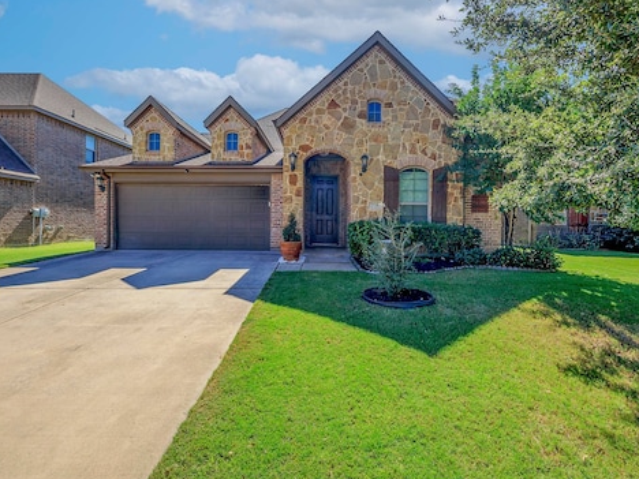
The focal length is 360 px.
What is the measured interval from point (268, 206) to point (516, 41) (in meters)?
8.69

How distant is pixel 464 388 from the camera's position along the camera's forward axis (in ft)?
11.7

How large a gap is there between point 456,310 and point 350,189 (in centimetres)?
687

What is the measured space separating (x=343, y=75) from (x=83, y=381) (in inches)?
428

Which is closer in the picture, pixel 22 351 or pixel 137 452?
pixel 137 452

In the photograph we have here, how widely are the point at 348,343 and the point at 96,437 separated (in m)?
2.68

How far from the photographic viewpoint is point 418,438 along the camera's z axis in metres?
2.83

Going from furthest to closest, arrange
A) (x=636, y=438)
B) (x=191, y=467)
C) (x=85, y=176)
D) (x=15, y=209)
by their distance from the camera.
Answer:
1. (x=85, y=176)
2. (x=15, y=209)
3. (x=636, y=438)
4. (x=191, y=467)

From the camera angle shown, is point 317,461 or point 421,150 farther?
point 421,150

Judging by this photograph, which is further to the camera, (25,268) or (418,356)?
(25,268)

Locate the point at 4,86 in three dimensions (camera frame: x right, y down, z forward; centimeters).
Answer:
(-1600, -781, 1776)

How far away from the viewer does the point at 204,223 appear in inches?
524

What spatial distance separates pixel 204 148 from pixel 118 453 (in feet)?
45.9

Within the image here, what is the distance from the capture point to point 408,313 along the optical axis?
18.4 feet

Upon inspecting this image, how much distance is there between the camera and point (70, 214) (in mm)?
18749

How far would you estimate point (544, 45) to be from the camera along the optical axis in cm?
664

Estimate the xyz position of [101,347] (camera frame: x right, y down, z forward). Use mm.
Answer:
(-2667, 1305, 4465)

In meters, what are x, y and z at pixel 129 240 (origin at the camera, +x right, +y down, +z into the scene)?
(-7.14, 0.01, 13.45)

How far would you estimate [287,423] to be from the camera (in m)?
2.95

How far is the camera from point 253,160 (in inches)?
521

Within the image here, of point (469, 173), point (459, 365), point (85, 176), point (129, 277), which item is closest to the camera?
point (459, 365)

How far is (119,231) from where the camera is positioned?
13411 mm

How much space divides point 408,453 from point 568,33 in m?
6.54
